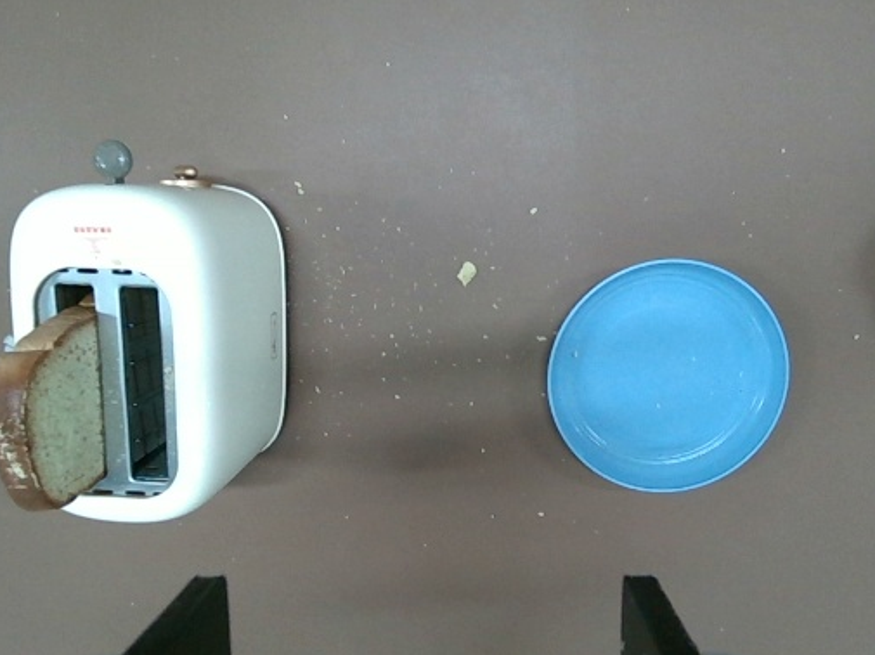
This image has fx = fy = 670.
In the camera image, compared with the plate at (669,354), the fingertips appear lower.
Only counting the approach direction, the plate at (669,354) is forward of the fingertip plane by 40.8cm.
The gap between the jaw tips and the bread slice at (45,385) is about 30.9cm.
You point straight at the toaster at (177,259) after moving 17.0cm left and 8.8cm up.
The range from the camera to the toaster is 41.1cm.
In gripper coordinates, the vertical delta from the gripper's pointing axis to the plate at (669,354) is 1.2cm up.
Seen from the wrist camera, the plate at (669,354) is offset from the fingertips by 17.9cm right.
